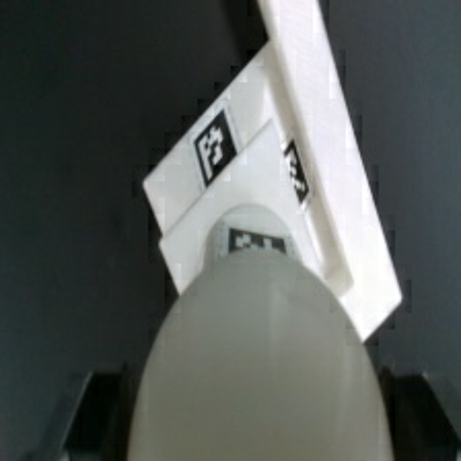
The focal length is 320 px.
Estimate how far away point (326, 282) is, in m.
0.191
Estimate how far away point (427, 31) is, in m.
0.188
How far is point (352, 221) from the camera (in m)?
0.171
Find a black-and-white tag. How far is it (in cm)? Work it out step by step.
Position in the image: (215, 147)
Opposite edges: (195, 153), (233, 142)
Size in pixels = √((233 - 195)² + (153 - 142)²) = 40 px
Physical size ≈ 2.2 cm
Distance from the camera = focal length × physical size / size in pixels = 320 × 2.2 / 40 = 17.6 cm
